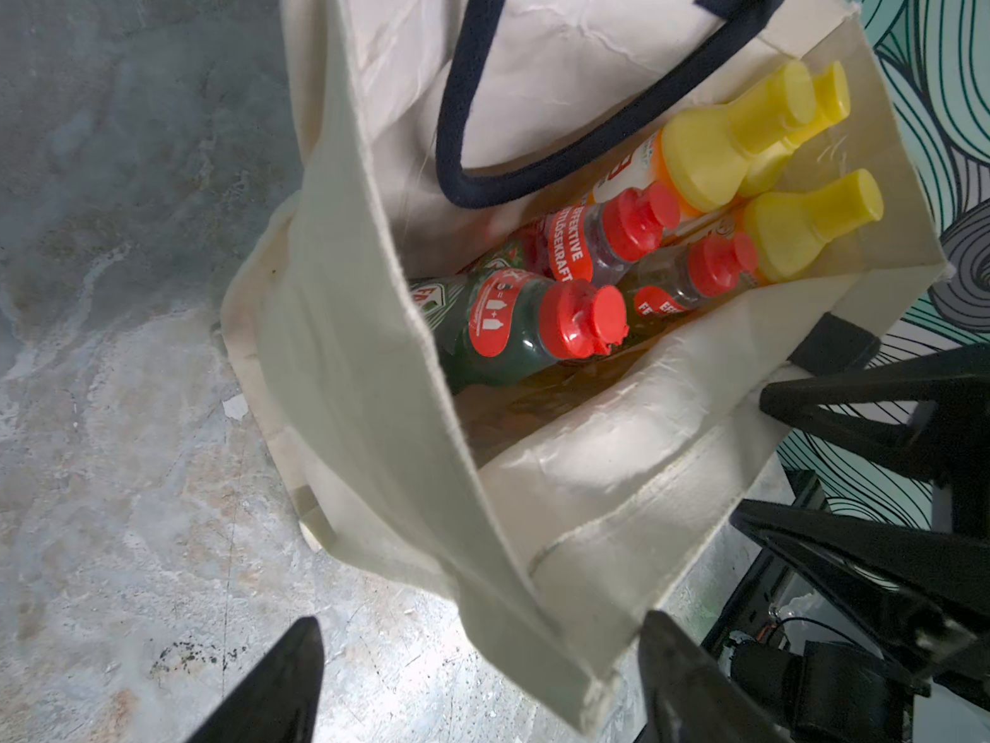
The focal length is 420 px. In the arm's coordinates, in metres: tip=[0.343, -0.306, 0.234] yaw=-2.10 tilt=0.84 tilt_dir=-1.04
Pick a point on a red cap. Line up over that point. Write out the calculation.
Red cap: at (643, 211)
Spot straight below the gripper: (327, 544)
Gap right in the image ≈ 0.103 m
Gap up in the image ≈ 0.147 m
Image right, in the arm's axes = (cos(yaw), sin(yaw)) = (cos(-2.10), sin(-2.10)) = (-0.505, -0.863)
Image up, in the arm's axes = (-sin(yaw), cos(yaw)) = (0.863, -0.505)
Move = gap right * image right + gap up * image up = 0.103 * (-0.505, -0.863) + 0.147 * (0.863, -0.505) = (0.075, -0.163) m
Goal = tip + move = (0.343, -0.306) + (0.075, -0.163) = (0.418, -0.469) m
Distance to move = sqrt(0.075^2 + (-0.163)^2) = 0.179 m
Lined up before the move (within 0.02 m)? 0.179 >= 0.02, so no
